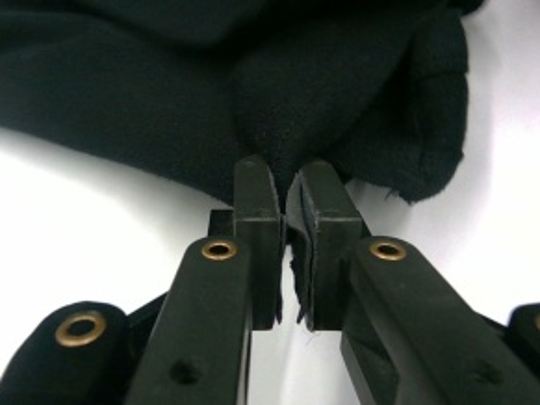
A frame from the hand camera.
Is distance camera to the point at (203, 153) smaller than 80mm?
Nope

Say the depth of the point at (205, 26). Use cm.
15.4cm

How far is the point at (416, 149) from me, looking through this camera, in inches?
4.7in

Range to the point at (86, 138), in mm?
146mm

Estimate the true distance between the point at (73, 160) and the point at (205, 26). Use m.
0.074m

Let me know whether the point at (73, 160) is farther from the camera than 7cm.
Yep

